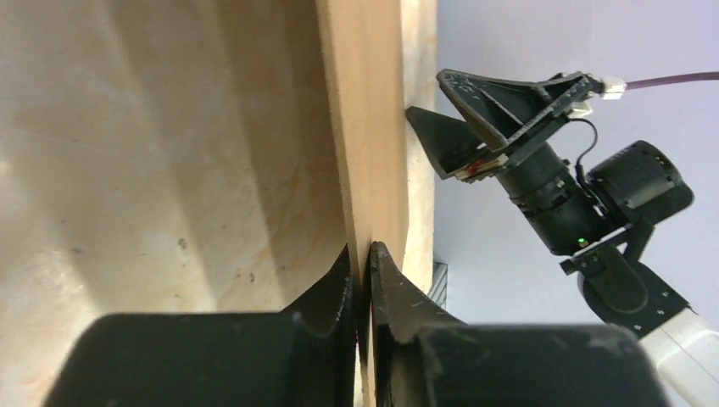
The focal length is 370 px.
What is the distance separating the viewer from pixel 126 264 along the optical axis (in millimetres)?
153

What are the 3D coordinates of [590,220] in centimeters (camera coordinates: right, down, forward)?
(20.7, 1.6, 33.5)

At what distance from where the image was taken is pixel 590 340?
0.033 metres

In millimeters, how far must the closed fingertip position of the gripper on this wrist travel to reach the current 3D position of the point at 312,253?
133

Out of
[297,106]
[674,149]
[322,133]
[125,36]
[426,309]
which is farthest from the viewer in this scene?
[674,149]

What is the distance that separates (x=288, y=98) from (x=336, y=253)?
13.7cm

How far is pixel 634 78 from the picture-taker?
41.7 centimetres

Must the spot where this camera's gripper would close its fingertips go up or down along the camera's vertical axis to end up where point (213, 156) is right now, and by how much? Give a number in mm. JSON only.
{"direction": "up", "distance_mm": 43}

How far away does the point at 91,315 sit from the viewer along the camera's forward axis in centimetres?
14.4

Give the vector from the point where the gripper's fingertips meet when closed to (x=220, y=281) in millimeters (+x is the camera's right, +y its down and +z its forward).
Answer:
(-80, 23, 51)

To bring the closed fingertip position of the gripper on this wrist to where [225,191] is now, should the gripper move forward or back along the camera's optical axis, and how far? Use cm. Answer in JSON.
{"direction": "forward", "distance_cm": 4.4}

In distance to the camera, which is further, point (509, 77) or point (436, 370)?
point (509, 77)

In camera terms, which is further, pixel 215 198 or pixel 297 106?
pixel 297 106

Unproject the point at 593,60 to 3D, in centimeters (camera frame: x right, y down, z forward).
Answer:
(26.9, -16.8, 42.7)

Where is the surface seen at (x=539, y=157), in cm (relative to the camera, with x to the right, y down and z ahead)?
(15.7, -4.2, 33.0)

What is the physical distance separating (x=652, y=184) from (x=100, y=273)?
39.2 centimetres

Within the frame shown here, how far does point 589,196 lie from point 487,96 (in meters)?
0.141

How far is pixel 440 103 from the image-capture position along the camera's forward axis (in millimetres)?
495

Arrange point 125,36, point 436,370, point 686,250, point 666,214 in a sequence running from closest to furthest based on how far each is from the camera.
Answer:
point 436,370 < point 125,36 < point 666,214 < point 686,250

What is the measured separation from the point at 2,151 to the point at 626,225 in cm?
40.7

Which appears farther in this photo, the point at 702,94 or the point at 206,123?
the point at 702,94

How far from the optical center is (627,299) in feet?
1.027

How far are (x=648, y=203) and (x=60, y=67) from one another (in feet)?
1.311

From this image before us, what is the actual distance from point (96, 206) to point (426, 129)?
31.0 cm

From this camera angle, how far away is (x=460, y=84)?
0.977 ft

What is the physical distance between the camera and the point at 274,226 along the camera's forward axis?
9.12 inches

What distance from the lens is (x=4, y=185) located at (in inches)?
4.52
